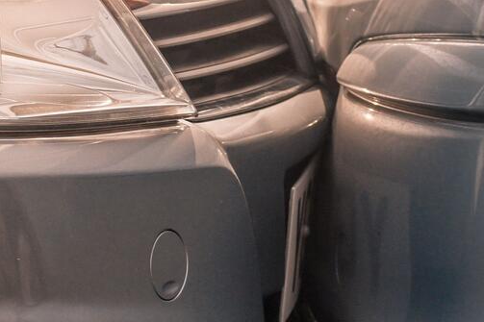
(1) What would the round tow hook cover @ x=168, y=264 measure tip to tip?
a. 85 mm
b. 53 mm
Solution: b.
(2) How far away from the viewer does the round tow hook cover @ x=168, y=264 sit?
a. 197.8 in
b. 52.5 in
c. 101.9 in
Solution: b.
